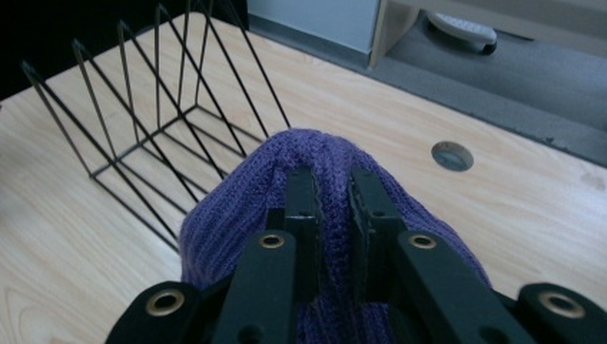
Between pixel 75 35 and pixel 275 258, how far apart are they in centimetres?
173.1

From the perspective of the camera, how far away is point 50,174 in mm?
355

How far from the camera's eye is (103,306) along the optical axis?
0.858 feet

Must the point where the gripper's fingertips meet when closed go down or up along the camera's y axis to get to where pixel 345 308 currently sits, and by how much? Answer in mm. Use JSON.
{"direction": "down", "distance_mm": 34}

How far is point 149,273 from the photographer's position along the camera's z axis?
280 mm

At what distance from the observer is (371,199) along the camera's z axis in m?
0.085

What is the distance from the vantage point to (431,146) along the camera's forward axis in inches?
15.09

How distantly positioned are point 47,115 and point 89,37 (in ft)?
4.191

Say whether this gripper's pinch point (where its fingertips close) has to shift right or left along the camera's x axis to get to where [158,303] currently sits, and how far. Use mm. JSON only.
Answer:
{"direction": "left", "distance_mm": 36}

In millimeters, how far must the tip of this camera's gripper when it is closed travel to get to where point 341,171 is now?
8

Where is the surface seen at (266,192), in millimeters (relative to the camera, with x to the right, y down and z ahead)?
(-14, 8, 121)

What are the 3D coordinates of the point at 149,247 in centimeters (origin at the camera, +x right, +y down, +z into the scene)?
(-14.7, 7.2, 29.6)

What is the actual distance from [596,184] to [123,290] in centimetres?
50.3

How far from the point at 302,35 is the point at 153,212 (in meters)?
1.508

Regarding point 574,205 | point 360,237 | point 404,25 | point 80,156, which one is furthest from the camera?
point 404,25

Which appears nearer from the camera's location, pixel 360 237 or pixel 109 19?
pixel 360 237

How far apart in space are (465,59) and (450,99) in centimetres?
36.4

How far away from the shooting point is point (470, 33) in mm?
1552

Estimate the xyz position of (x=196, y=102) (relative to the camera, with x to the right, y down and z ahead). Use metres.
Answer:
(-0.147, -0.096, 0.430)

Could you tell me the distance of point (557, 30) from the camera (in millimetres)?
1041

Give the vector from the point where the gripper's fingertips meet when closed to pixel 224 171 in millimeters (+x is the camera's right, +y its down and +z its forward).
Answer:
(-99, -7, 242)

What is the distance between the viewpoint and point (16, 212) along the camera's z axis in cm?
32.2

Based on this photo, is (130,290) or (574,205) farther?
(574,205)

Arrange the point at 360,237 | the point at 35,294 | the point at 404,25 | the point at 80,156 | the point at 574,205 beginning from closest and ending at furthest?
the point at 360,237, the point at 35,294, the point at 574,205, the point at 80,156, the point at 404,25

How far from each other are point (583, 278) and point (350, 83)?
0.346 metres

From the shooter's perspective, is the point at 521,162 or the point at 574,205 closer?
the point at 574,205

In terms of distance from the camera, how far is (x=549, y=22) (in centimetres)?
103.9
